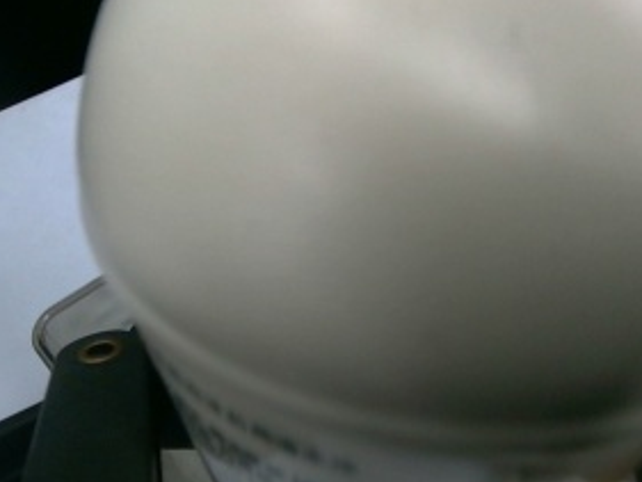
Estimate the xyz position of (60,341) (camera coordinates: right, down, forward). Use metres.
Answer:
(-0.089, 0.034, 0.172)

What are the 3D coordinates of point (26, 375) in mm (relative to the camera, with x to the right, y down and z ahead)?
(-139, 64, 237)

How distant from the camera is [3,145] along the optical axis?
33.2cm

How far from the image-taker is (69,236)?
0.945ft

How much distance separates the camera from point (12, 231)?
288 mm

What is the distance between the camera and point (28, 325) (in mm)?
253

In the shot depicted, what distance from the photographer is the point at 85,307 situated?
18.0 centimetres

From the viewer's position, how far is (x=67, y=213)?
0.980 feet

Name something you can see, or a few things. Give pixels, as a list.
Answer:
- cream bottle [437, 204]

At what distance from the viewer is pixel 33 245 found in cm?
28.3

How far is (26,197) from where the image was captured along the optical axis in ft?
1.00
